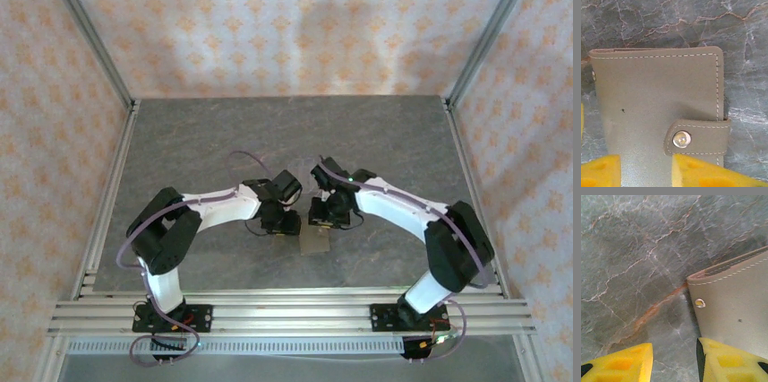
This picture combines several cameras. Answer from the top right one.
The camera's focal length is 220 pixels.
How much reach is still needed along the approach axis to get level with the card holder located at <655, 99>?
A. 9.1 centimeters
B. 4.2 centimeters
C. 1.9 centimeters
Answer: B. 4.2 centimeters
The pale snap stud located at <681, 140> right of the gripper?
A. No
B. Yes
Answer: B. Yes
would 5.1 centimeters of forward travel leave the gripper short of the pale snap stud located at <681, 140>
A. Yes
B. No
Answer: B. No
